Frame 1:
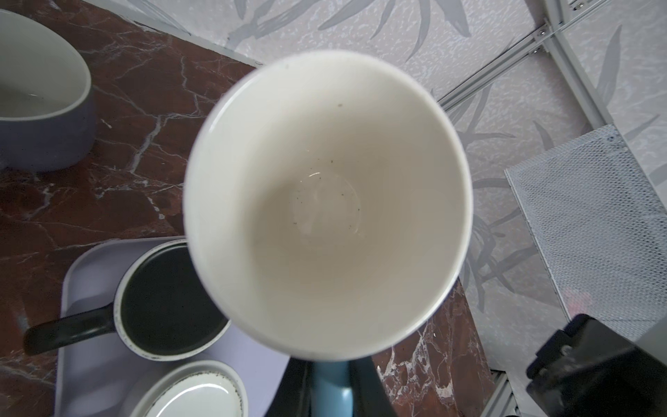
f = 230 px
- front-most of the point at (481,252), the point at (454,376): The point at (454,376)
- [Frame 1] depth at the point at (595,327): 148 millimetres
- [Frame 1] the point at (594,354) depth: 133 millimetres
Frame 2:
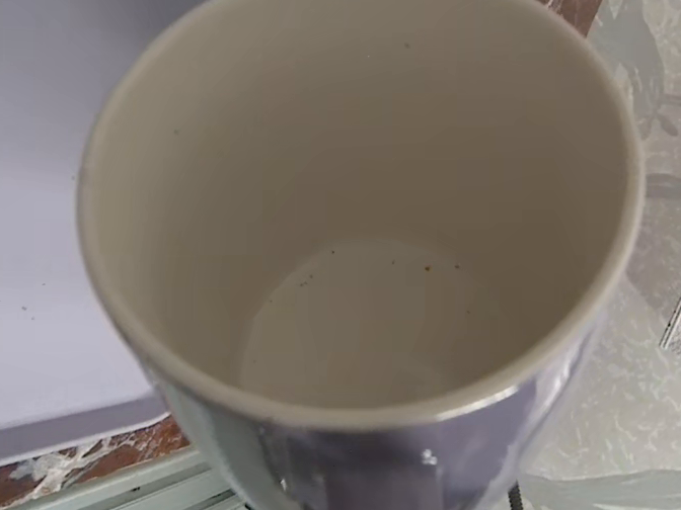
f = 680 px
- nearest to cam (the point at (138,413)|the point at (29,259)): The point at (29,259)
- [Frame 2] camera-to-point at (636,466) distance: 765 millimetres
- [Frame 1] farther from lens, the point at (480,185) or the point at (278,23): The point at (480,185)
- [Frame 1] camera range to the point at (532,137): 590 millimetres
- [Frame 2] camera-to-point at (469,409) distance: 84 millimetres
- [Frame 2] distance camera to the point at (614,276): 90 millimetres
